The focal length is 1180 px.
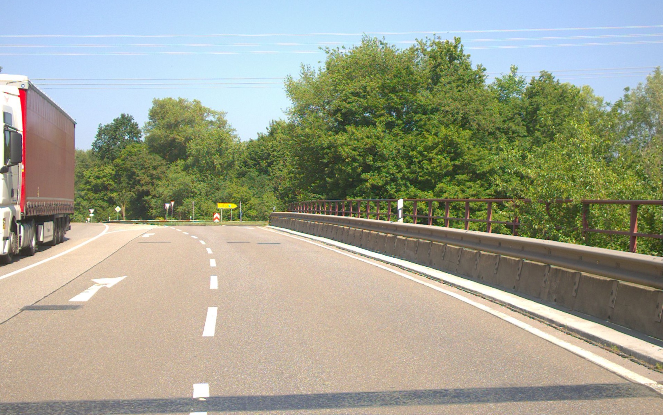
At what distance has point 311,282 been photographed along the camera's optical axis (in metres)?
19.5

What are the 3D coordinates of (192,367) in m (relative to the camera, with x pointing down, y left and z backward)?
(1.38, 1.16, -10.06)

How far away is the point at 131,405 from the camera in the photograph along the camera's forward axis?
327 inches

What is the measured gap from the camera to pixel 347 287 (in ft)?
59.7

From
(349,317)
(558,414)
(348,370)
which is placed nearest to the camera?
(558,414)

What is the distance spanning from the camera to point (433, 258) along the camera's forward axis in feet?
76.9

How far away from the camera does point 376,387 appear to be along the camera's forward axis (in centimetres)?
906

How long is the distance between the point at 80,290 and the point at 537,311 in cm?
714

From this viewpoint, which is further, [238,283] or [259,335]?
[238,283]

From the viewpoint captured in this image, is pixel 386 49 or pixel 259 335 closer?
pixel 259 335

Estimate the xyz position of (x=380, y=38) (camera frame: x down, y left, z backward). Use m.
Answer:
(-9.45, -2.98, -68.63)

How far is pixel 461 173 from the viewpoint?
6184 centimetres

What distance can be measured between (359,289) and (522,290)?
2603mm

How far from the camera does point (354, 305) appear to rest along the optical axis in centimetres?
1533

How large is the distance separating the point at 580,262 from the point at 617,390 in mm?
5323

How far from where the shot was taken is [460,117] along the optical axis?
63270 millimetres

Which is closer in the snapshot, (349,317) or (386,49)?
(349,317)

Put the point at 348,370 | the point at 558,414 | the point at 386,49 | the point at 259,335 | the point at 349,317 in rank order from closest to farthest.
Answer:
1. the point at 558,414
2. the point at 348,370
3. the point at 259,335
4. the point at 349,317
5. the point at 386,49

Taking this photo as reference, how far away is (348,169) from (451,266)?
4077 cm

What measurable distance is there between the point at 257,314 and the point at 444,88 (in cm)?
5295

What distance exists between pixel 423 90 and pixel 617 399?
179 feet

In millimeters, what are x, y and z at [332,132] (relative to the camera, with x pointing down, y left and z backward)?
(-3807, -175, -64713)

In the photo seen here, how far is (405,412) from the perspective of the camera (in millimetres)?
8003
